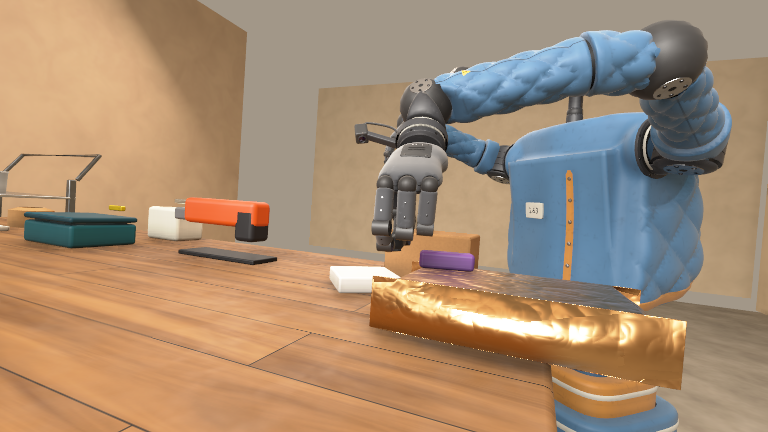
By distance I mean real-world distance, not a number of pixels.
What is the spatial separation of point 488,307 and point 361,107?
7378 millimetres

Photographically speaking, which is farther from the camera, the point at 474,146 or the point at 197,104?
the point at 197,104

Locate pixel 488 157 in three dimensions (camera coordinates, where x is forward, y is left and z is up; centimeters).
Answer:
(110.9, -31.5, 17.6)

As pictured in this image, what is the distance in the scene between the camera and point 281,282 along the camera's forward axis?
1.947 feet

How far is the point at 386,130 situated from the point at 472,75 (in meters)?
6.84

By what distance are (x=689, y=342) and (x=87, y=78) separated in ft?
19.00

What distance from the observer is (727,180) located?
5161 millimetres

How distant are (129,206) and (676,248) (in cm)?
464.0

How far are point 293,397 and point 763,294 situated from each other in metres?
5.95

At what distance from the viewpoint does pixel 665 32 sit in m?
0.43

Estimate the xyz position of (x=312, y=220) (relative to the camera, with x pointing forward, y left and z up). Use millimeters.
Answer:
(7777, 1510, -95)

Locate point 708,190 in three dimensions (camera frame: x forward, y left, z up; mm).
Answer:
(5242, -4620, 363)

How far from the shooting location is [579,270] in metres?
0.84

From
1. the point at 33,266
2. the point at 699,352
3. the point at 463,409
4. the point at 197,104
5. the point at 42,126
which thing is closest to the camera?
the point at 463,409

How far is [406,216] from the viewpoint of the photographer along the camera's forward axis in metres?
0.37

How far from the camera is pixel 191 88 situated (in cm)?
456.1

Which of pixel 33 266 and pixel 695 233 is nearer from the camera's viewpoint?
pixel 33 266

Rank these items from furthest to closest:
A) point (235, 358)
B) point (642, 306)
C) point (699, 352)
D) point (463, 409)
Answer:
point (699, 352)
point (642, 306)
point (235, 358)
point (463, 409)

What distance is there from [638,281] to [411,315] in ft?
2.03

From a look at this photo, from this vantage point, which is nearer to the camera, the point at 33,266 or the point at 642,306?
the point at 33,266

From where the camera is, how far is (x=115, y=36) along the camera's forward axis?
3.72m

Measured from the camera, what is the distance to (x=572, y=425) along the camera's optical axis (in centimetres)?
81.5

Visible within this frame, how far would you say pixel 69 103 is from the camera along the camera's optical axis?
11.164ft
